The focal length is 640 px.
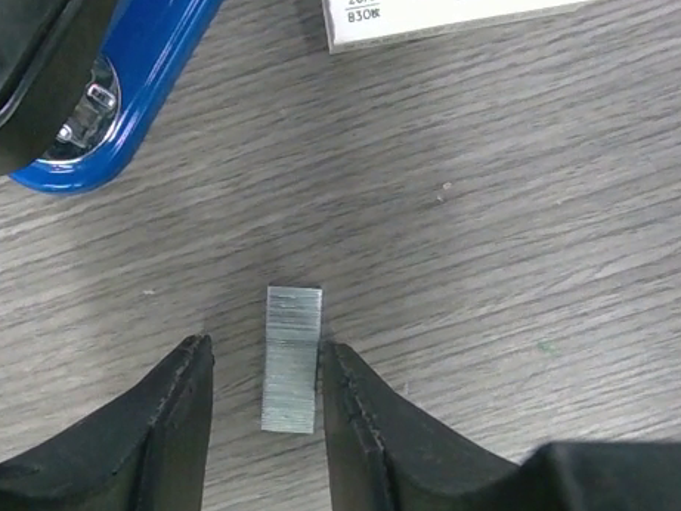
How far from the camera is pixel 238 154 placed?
0.145m

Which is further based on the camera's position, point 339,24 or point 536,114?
point 536,114

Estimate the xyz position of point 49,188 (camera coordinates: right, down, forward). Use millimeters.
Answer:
(-64, -15, 136)

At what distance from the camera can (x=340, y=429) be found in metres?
0.097

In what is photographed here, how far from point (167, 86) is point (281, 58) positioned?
0.026 meters

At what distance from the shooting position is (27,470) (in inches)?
2.77

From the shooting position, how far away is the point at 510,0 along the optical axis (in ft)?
0.428

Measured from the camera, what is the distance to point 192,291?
0.148m

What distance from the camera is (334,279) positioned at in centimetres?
15.1

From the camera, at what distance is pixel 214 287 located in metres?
0.149

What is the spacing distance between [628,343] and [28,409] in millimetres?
146

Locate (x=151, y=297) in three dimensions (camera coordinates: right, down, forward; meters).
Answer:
(-0.045, 0.010, 0.148)

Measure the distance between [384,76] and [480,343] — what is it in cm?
6.6

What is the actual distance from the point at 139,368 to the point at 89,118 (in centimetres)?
5.9

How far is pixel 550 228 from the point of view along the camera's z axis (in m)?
0.153

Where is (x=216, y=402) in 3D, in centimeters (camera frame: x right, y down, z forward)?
(-3.0, 3.6, 15.2)

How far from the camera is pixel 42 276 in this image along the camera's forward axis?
145 millimetres

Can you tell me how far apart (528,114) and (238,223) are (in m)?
0.070

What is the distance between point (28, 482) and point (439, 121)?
11.3 cm

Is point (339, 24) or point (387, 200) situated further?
point (387, 200)

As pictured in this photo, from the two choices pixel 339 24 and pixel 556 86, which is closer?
pixel 339 24
